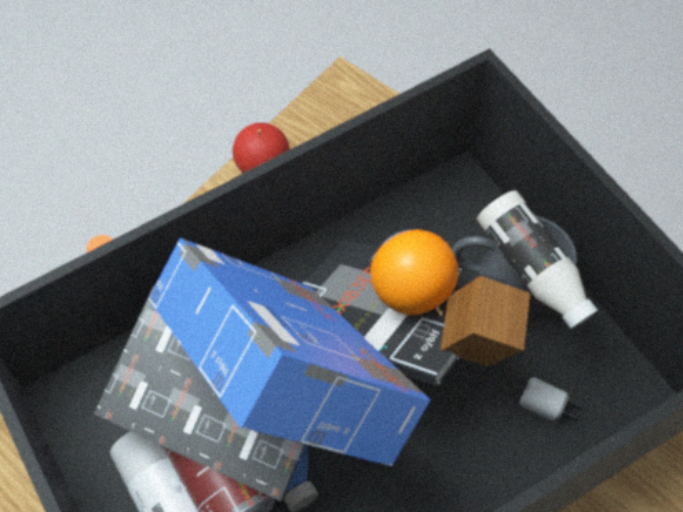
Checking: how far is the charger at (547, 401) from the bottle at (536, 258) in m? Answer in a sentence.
The estimated distance from the bottle at (536, 258) to the charger at (547, 401) is 0.15 m.

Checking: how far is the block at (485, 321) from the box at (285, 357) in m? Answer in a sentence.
The estimated distance from the box at (285, 357) to the block at (485, 321) is 0.24 m.

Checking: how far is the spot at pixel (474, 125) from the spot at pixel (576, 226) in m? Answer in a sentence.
The estimated distance from the spot at pixel (576, 226) to the spot at pixel (474, 125) is 0.17 m.

